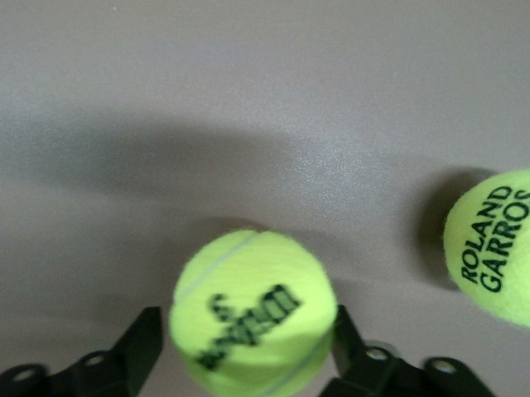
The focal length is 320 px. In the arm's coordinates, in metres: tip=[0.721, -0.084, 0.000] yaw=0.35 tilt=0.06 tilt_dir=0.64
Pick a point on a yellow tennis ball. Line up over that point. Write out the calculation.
Yellow tennis ball: pixel (252, 313)
Where the gripper would land: (245, 316)
Gap right in the picture ~ 0.003 m
Gap up in the picture ~ 0.023 m
Picture right, in the arm's axes = (cos(yaw), sin(yaw)) = (cos(0.35), sin(0.35)) = (0.939, 0.343)
Picture up, in the arm's axes = (-sin(yaw), cos(yaw)) = (-0.343, 0.939)
Move = gap right * picture right + gap up * picture up = 0.003 * (0.939, 0.343) + 0.023 * (-0.343, 0.939) = (-0.005, 0.023) m
New position = tip + move = (0.721, -0.084) + (-0.005, 0.023) = (0.716, -0.061) m
Distance to move = sqrt((-0.005)**2 + 0.023**2) = 0.024 m
Lined up before moving (within 0.02 m)? 0.024 >= 0.02, so no
